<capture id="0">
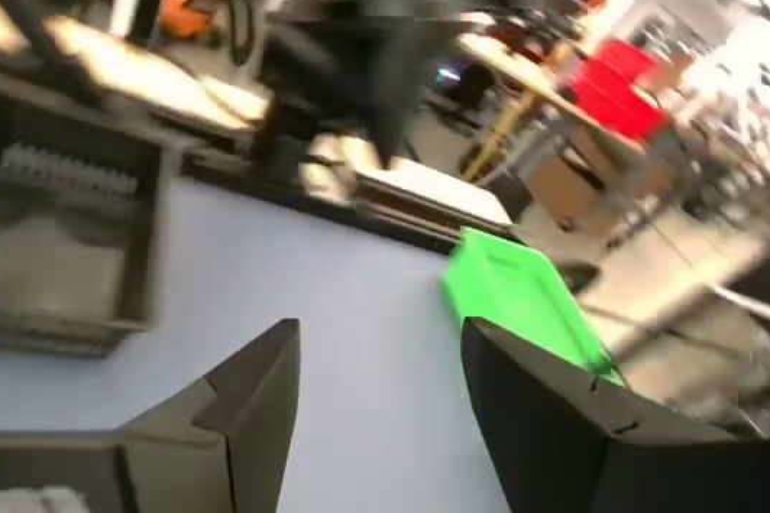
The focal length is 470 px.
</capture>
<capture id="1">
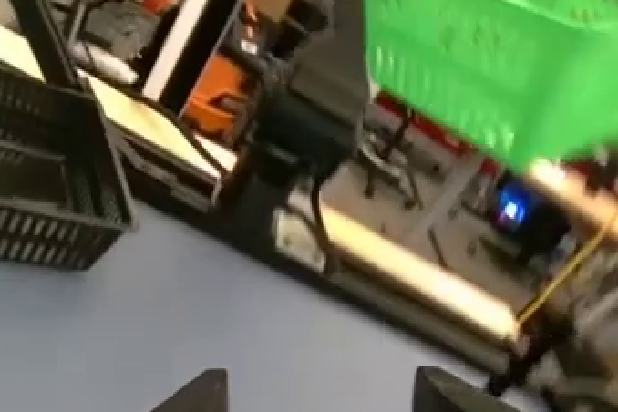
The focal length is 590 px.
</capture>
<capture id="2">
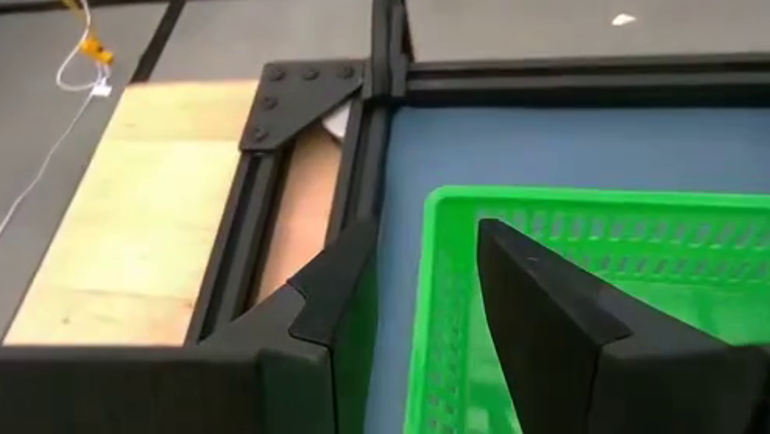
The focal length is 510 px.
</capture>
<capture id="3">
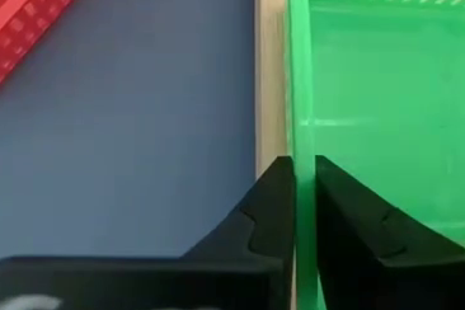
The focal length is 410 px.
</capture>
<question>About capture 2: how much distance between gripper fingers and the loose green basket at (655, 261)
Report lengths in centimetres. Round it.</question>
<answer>About 14 cm from the loose green basket at (655, 261).</answer>
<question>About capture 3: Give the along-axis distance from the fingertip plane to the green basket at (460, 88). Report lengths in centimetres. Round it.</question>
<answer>About 7 cm, forward only.</answer>
